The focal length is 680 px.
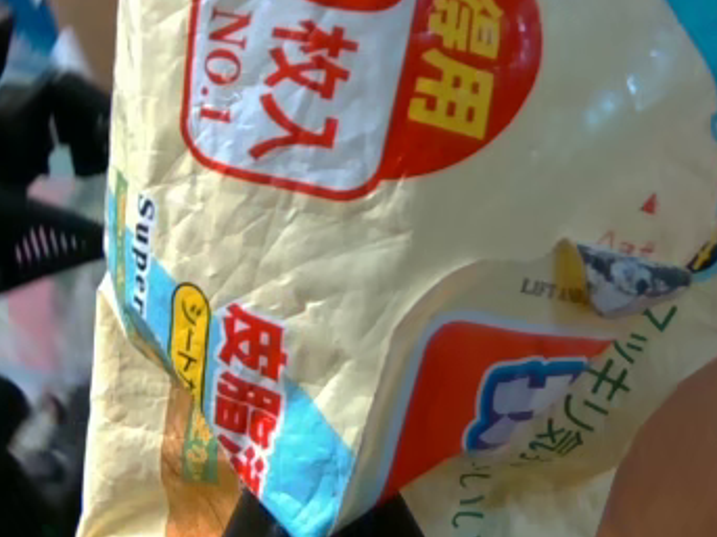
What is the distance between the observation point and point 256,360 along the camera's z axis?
75 millimetres

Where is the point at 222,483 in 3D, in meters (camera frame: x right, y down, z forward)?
(-0.020, 0.031, 0.098)

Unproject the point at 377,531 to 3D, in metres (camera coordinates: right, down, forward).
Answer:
(0.002, 0.027, 0.070)

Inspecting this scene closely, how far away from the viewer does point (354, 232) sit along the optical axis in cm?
7.3

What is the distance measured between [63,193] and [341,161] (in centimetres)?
36.7

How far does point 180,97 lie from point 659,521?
0.454 metres

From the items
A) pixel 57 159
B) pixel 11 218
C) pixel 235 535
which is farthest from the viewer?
pixel 57 159

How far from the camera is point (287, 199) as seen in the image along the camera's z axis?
0.244 feet

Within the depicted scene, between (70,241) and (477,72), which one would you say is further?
(70,241)

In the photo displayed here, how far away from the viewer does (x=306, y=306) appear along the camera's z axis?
0.074 m

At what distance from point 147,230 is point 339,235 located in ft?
0.079

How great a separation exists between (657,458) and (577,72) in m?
0.467

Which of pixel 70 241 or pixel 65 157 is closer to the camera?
pixel 70 241

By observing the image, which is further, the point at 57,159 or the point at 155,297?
the point at 57,159

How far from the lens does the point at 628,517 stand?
446 millimetres

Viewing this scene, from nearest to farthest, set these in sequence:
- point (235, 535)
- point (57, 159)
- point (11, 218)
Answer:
point (235, 535), point (11, 218), point (57, 159)

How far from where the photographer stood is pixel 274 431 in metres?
0.074

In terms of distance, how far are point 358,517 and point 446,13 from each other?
0.053 m

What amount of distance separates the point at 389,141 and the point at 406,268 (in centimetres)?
1.4

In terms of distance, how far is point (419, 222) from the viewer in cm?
7.3

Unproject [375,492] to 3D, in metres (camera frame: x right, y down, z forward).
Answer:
(0.002, 0.024, 0.074)

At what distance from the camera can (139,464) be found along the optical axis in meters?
0.103

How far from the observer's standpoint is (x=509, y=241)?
0.075m
